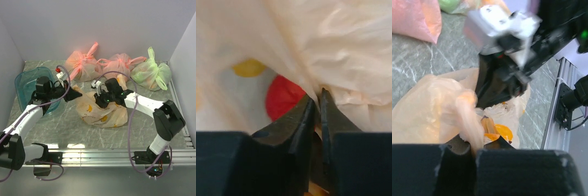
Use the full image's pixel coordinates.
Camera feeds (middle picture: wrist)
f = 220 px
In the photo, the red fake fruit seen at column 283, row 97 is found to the left of the gripper.
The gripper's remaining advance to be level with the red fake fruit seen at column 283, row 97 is 0.023 metres.
